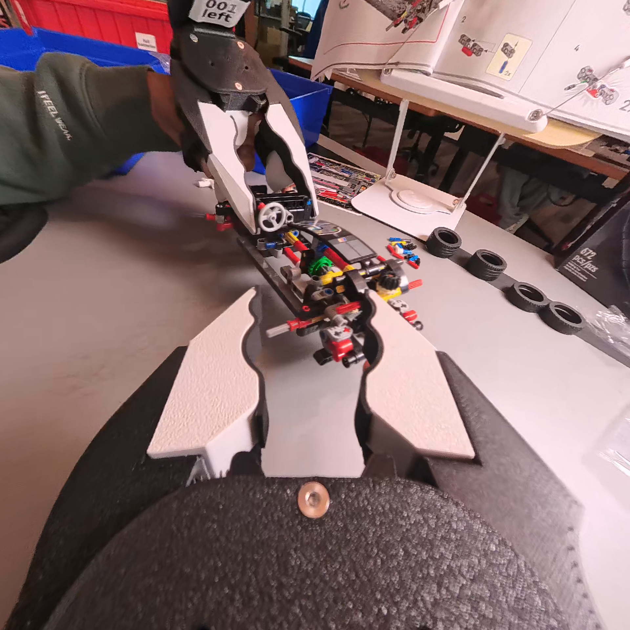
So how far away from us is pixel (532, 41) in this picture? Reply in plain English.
In camera coordinates, pixel (532, 41) has a depth of 28.6 cm.
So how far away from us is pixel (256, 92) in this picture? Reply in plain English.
In camera coordinates, pixel (256, 92) has a depth of 22.6 cm.
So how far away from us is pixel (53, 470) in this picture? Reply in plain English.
In camera coordinates, pixel (53, 470) has a depth of 15.1 cm.
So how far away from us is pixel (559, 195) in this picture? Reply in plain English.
In camera coordinates, pixel (559, 195) has a depth of 130.9 cm.
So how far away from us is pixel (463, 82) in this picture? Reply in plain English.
In camera coordinates, pixel (463, 82) has a depth of 31.9 cm.
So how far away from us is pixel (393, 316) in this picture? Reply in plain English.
In camera coordinates, pixel (393, 316) has a depth of 10.9 cm.
